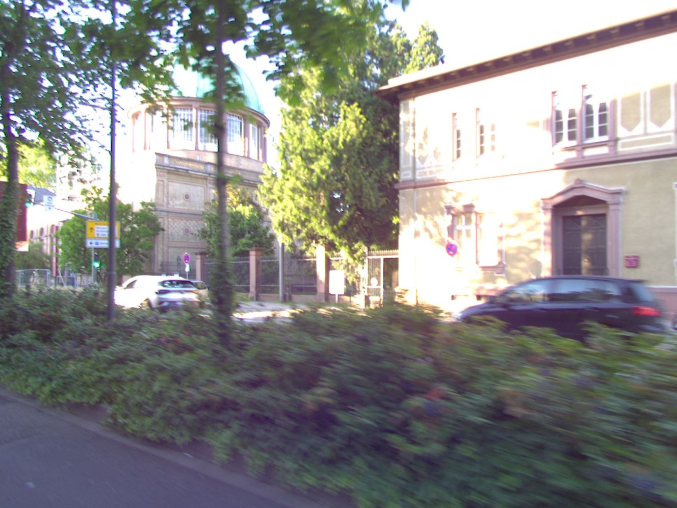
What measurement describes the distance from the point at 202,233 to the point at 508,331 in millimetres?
36455

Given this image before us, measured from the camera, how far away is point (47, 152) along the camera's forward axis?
15.2 m

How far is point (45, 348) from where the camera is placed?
7311 mm

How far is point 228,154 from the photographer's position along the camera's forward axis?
5455mm

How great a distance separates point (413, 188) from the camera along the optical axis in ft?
77.7

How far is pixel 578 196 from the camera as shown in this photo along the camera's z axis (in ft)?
63.5

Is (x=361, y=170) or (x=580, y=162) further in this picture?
(x=361, y=170)

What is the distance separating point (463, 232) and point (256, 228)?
55.7 feet

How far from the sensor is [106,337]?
7.92 meters

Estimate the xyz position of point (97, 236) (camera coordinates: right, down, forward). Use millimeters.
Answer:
(-15463, -1069, 33042)

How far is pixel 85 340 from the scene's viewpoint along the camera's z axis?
7318mm

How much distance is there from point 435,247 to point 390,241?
527 centimetres

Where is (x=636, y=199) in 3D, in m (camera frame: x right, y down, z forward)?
(10.67, -1.90, 17.96)

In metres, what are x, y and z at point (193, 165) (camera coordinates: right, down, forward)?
(-11.51, -6.81, 40.92)

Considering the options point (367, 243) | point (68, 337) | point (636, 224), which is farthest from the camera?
point (367, 243)

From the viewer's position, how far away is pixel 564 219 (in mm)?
20284

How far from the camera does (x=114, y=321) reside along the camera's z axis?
7.66 metres

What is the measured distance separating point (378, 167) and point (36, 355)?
19.7 m

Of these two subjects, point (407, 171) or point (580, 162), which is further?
point (407, 171)

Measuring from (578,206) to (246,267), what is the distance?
21750 mm

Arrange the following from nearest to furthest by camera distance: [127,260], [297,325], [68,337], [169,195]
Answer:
[297,325] → [68,337] → [127,260] → [169,195]

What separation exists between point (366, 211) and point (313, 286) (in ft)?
82.0

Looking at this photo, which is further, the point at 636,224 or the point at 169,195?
the point at 169,195
